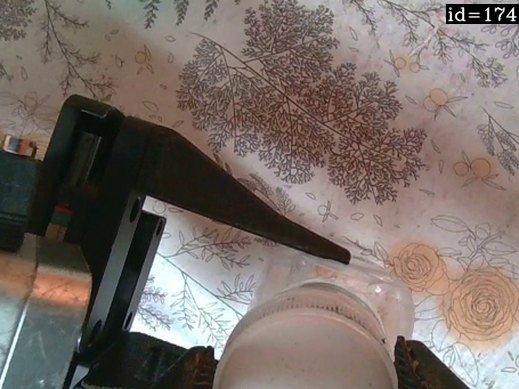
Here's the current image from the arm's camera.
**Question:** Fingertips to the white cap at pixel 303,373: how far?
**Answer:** 1.1 centimeters

